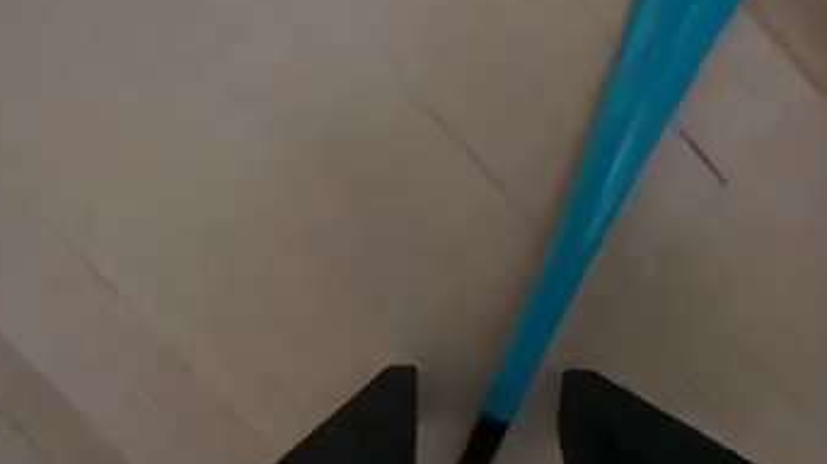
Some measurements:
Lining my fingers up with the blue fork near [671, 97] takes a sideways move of 2 centimeters right.
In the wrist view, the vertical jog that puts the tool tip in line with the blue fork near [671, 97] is 4 centimeters up.
